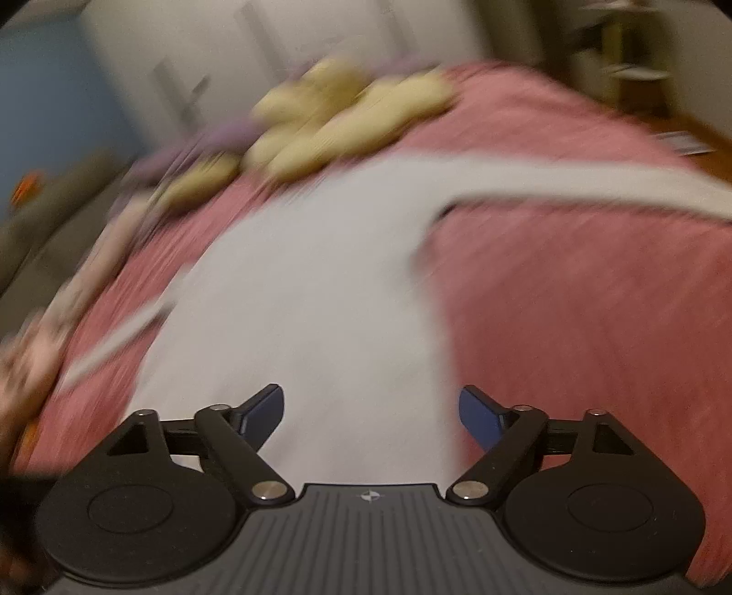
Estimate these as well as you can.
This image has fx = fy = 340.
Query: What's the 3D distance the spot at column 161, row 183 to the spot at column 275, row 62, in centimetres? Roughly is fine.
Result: 136 cm
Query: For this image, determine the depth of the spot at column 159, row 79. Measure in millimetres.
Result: 1745 mm
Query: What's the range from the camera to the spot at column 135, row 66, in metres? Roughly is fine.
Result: 1.61 m
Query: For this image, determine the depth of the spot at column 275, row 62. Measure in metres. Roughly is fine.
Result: 1.77 m
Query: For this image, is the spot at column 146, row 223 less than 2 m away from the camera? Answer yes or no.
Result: yes
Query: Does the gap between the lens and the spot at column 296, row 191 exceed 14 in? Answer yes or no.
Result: yes
